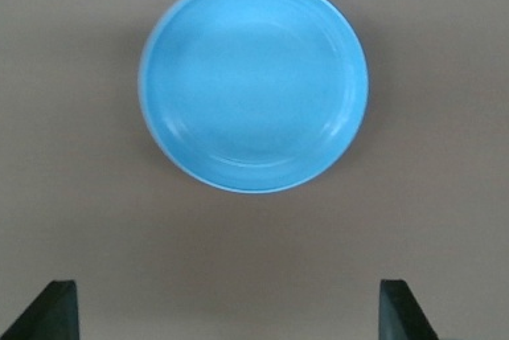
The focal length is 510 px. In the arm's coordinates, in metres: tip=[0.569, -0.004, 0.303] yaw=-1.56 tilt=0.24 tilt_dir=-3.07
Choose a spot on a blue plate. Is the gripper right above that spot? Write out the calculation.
Blue plate: at (253, 81)
Spot straight below the gripper: (244, 55)
Gap right in the image ≈ 0.007 m
Gap up in the image ≈ -0.024 m
Image right, in the arm's axes = (cos(yaw), sin(yaw)) = (cos(-1.56), sin(-1.56)) = (0.011, -1.000)
Image up, in the arm's axes = (-sin(yaw), cos(yaw)) = (1.000, 0.011)
Move = gap right × image right + gap up × image up = 0.007 × (0.011, -1.000) + (-0.024) × (1.000, 0.011) = (-0.024, -0.007) m
Target = tip + move = (0.569, -0.004) + (-0.024, -0.007) = (0.545, -0.011) m
Distance to move = √((-0.024)² + (-0.007)²) = 0.025 m
Lined up (within 0.02 m)? 0.025 ≥ 0.02, so no
